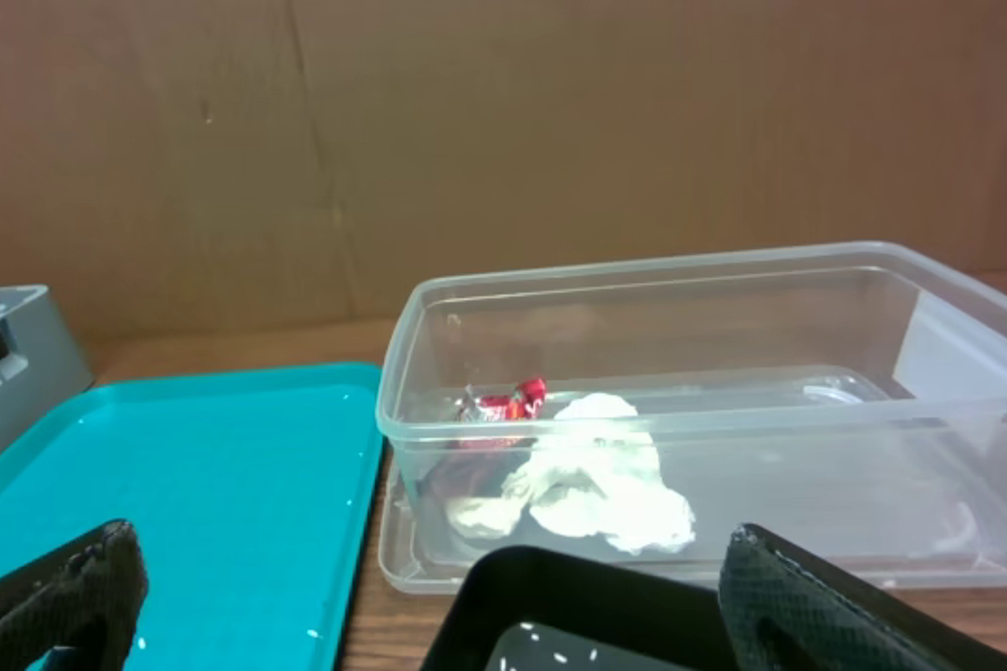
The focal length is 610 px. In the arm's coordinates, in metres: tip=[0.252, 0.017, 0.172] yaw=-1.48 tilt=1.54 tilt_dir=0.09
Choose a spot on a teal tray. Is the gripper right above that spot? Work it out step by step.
Teal tray: at (230, 457)
Going straight down, the gripper lands: below the image
Offset right in the image ~ -0.173 m
Offset up in the image ~ 0.290 m
Image right, in the arm's axes = (cos(yaw), sin(yaw)) = (cos(-1.48), sin(-1.48)) = (0.091, -0.996)
Image up, in the arm's axes = (-sin(yaw), cos(yaw)) = (0.996, 0.091)
Move = offset right * image right + offset up * image up = -0.173 * (0.091, -0.996) + 0.290 * (0.996, 0.091) = (0.273, 0.199) m
Target = tip + move = (0.252, 0.017) + (0.273, 0.199) = (0.525, 0.216) m
Distance to move = sqrt(0.273**2 + 0.199**2) = 0.338 m
Lined up (within 0.02 m)? 0.338 >= 0.02, so no
